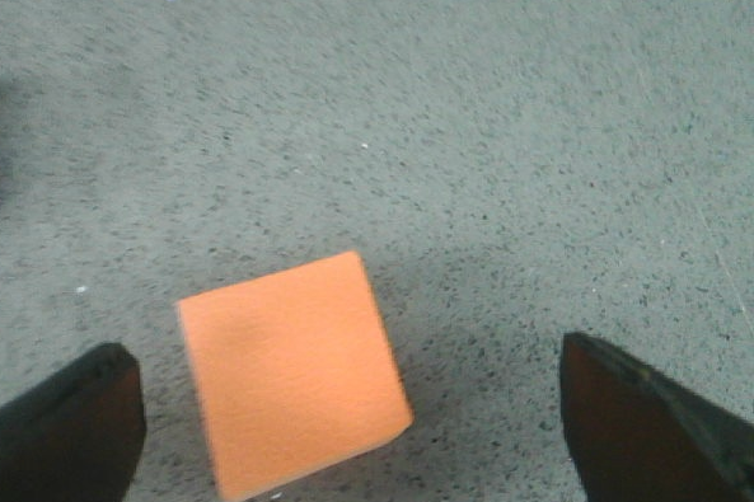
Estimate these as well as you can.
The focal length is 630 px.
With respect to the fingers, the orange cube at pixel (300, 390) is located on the left.
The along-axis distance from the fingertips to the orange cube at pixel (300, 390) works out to 49 mm.
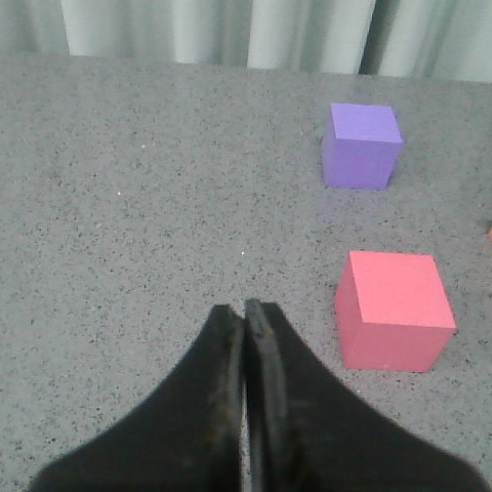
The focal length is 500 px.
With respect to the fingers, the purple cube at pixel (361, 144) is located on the right.
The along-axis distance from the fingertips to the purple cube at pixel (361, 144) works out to 353 mm.
